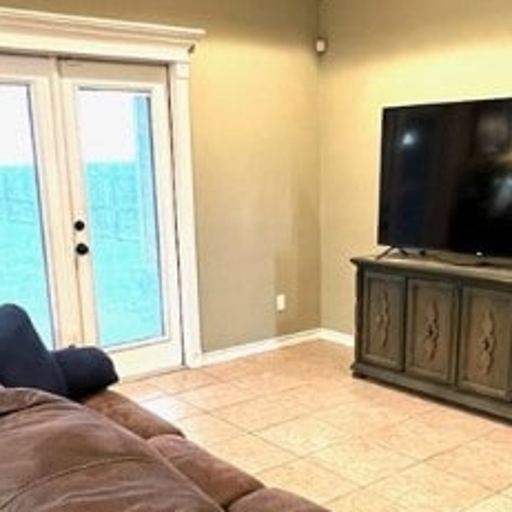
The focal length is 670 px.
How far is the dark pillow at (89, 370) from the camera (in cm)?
277.1
